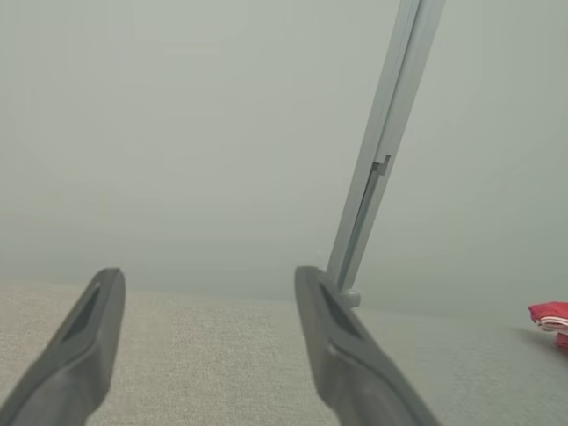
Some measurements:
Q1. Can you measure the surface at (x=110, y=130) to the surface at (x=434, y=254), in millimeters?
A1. It's about 627 mm.

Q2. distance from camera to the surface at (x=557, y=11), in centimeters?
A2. That's 73.0 cm.

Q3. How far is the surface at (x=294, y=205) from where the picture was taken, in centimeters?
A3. That's 75.6 cm.

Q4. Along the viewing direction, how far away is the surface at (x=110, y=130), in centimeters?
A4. The camera is 63.9 cm from the surface at (x=110, y=130).

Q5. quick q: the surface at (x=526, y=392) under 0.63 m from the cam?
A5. Yes

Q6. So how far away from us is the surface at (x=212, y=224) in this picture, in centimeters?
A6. 73.0 cm or so.

